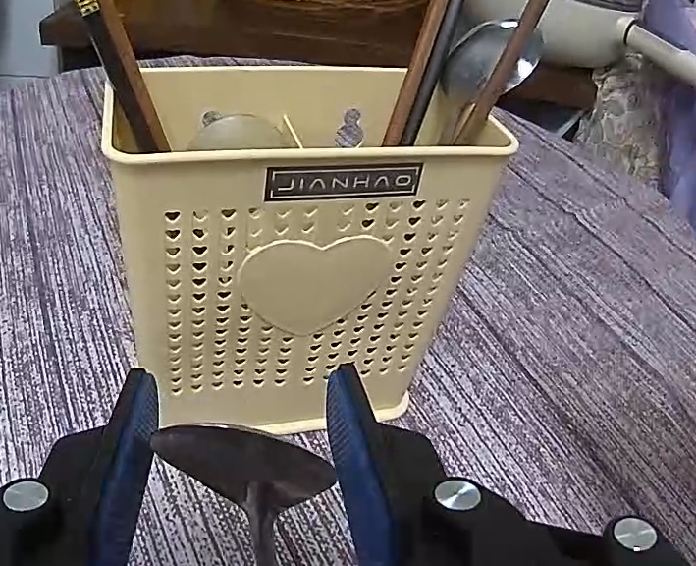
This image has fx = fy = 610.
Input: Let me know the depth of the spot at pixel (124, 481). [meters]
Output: 0.09
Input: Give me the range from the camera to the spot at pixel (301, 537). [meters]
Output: 0.24
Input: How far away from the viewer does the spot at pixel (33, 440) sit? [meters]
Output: 0.25
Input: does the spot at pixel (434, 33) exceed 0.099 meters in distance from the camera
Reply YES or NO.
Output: YES
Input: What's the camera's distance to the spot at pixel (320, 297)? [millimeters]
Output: 224
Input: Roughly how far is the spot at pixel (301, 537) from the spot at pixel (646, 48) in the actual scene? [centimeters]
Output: 74
